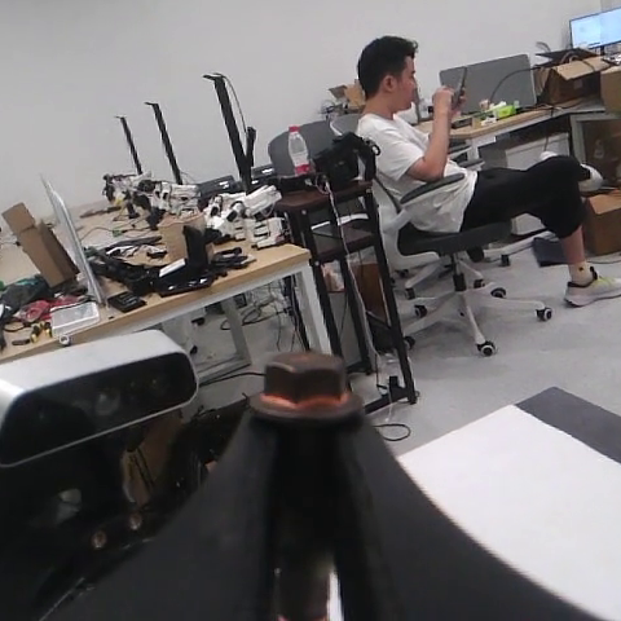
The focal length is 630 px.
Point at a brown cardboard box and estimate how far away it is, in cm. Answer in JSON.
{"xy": [611, 223], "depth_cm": 316.4}
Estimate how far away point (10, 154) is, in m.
4.051
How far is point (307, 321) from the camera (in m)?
2.021
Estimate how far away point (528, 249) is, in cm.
361.1
